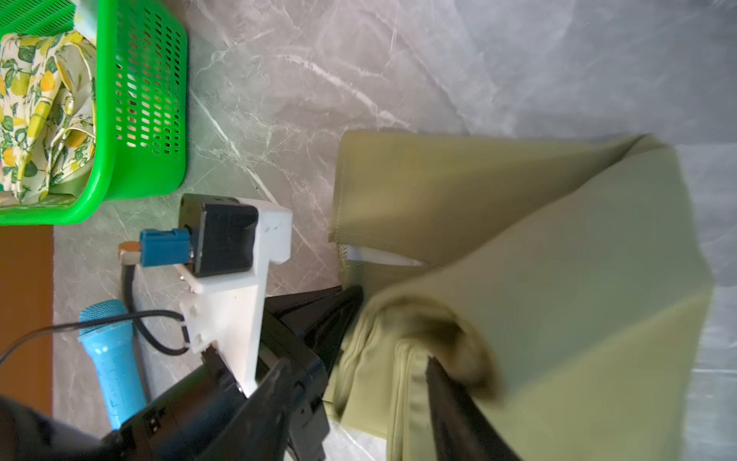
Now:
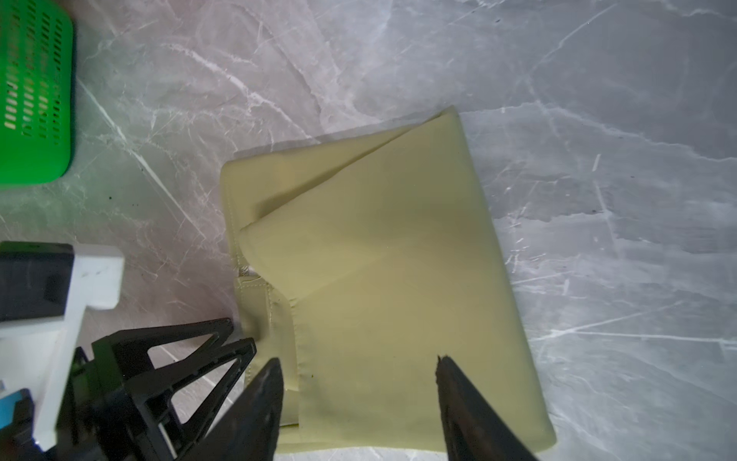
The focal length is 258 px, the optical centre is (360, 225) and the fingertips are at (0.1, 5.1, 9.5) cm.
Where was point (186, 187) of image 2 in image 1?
[304, 210]
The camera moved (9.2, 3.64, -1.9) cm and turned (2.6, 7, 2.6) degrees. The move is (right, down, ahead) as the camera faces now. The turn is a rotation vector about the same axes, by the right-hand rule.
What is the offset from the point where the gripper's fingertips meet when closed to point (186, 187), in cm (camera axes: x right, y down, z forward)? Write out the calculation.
Match in image 1: (304, 210)
Lens distortion: small
Without the rotation = (304, 210) rotated by (-2.6, -7, -2.6) degrees = (270, 225)
Shift in x = 270 - 186 = 84 px
Pixels from centre = 270 - 360 = -90 px
Depth = (focal length * move right - pixels from centre * move ahead) / shift = (258 * 9.2 - (-90) * (-1.9)) / 84 = (2373.6 - 171) / 84 = 2202.6 / 84 = 26.2 cm
Right of the camera ~ -17.7 cm
Down from the camera ~ -3.6 cm
Offset = (right, down, depth) - fingertips = (-17.7, -3.6, 26.2) - (0.1, 5.1, 9.5) = (-17.8, -8.7, 16.7) cm
If I closed now, would that point be between the fingertips? no
